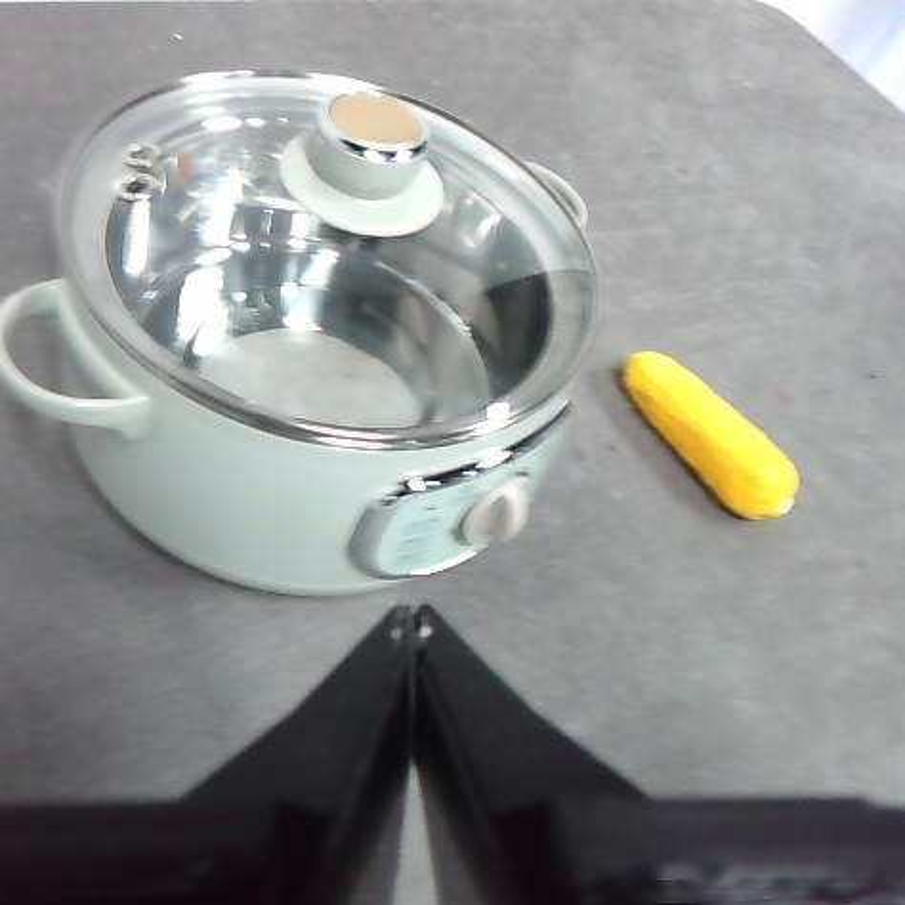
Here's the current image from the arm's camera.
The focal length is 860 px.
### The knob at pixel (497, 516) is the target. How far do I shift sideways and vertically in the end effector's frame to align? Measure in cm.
3.7 right and 8.3 down

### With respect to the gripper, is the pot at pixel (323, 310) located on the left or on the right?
left

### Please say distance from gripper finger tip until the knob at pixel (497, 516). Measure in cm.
24.7

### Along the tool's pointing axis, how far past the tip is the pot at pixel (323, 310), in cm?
39.2

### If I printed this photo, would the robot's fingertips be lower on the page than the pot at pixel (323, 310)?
yes

